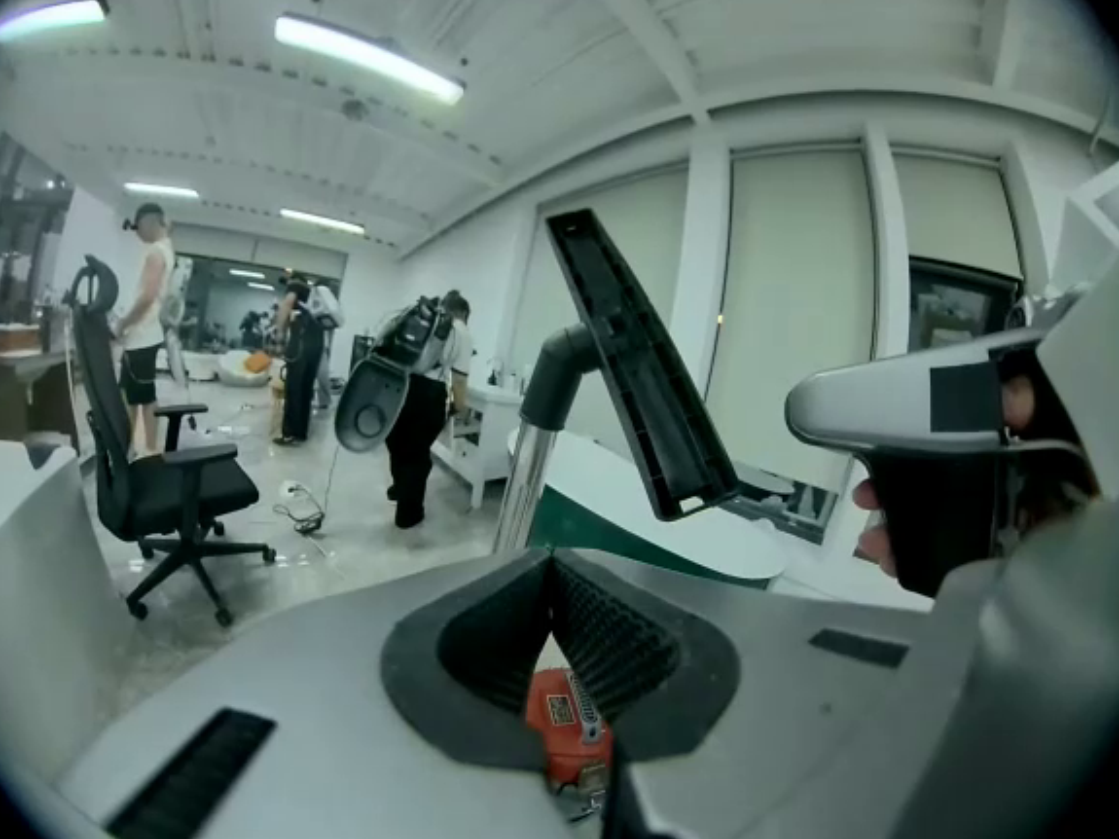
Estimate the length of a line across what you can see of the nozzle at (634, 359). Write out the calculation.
Physical size ≈ 4.7 cm
Endpoints: (602, 372), (673, 345)
Size in the image = √((673 − 602)² + (372 − 345)²) = 76 px
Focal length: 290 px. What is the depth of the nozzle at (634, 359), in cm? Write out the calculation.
Depth = focal length × physical size ÷ size in the image = 290 × 4.7 ÷ 76 = 17.9 cm
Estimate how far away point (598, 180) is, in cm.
206.5
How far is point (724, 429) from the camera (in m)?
1.426
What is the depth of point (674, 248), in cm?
167.1
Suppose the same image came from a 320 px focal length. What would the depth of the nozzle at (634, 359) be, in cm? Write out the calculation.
Depth = focal length × physical size ÷ size in the image = 320 × 4.7 ÷ 76 = 19.8 cm
